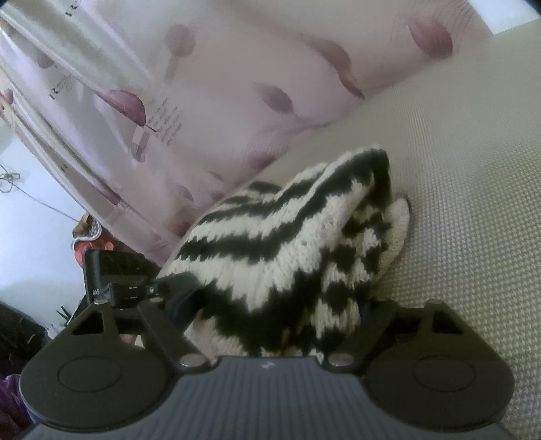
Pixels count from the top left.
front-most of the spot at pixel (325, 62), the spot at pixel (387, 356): spot at pixel (387, 356)
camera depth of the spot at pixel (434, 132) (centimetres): 18.6
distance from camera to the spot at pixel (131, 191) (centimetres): 85.2
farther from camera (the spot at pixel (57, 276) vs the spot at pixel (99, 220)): spot at pixel (57, 276)
